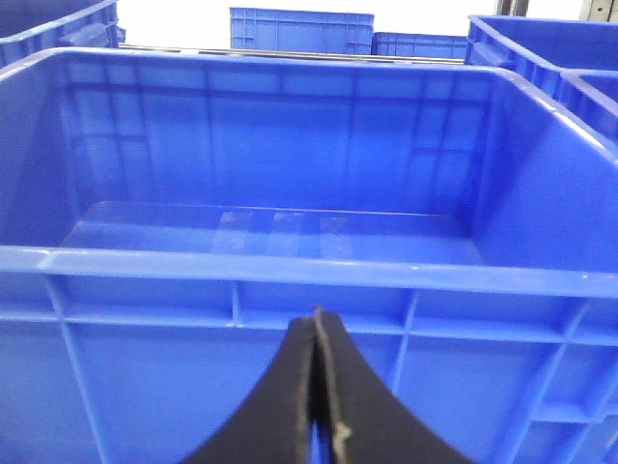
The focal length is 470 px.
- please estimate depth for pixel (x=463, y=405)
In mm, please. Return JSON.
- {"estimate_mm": 216}
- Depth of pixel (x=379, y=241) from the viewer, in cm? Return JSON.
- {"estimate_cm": 45.5}
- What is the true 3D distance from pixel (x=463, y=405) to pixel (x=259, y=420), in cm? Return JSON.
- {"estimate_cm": 17.1}
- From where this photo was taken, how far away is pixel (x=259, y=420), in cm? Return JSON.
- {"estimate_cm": 7.2}
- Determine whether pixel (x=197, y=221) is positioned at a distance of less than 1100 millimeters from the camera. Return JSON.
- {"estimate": true}
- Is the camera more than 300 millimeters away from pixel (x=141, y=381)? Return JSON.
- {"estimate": false}
